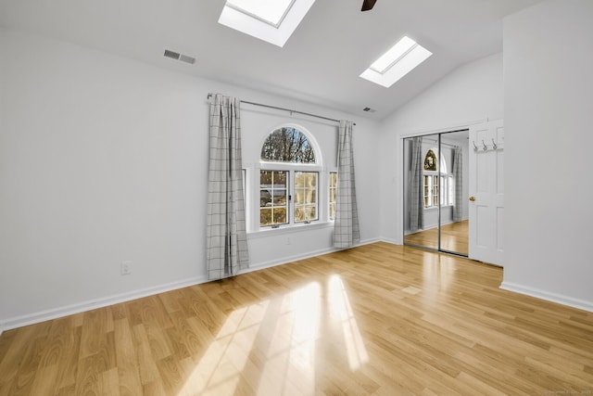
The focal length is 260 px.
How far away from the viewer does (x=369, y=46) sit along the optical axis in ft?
10.3

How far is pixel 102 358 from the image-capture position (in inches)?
69.9

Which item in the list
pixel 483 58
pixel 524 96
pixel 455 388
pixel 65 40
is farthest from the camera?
pixel 483 58

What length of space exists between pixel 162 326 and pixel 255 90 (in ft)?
9.46

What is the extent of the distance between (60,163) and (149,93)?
1057 mm

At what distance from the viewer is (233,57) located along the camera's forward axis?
9.31 feet

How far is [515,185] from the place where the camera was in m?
2.82

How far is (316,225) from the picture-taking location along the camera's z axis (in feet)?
13.8

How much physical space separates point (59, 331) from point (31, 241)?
2.63 ft

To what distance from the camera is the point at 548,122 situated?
2.60 m

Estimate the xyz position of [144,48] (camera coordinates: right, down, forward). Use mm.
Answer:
(-1488, -1456, 2529)

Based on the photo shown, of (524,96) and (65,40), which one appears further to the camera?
(524,96)

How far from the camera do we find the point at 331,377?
1.58 metres

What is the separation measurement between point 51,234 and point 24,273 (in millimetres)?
357

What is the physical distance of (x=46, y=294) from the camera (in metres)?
2.28

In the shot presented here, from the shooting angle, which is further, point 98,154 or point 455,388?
point 98,154

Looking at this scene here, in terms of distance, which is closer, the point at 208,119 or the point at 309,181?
the point at 208,119

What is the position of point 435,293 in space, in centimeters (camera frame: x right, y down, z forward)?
(148, 102, 277)

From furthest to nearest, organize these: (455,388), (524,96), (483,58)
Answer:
(483,58) → (524,96) → (455,388)

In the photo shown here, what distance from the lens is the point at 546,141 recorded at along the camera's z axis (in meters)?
2.62

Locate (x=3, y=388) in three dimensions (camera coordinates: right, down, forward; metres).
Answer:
(-1.70, 1.10, 1.50)

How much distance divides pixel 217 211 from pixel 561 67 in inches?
151

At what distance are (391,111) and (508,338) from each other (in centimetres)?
398
